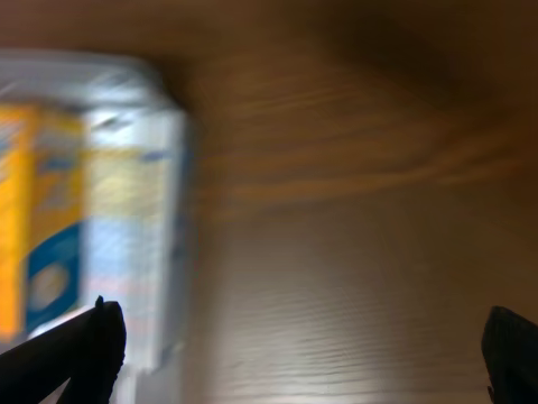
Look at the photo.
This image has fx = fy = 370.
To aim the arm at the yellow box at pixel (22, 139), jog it 17 cm to the left and 1 cm up.
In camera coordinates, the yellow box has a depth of 22 cm.
